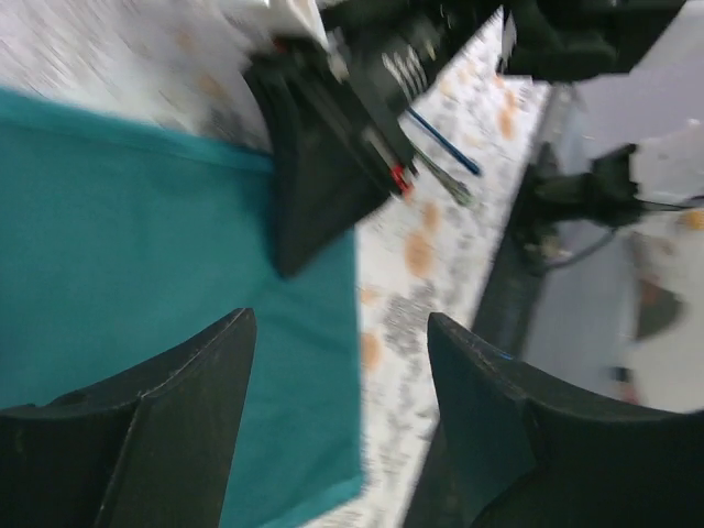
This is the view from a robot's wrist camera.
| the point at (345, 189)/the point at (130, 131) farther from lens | The point at (345, 189). |
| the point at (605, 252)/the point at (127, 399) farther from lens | The point at (605, 252). |
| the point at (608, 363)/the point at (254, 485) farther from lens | The point at (608, 363). |
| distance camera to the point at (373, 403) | 333 millimetres. |
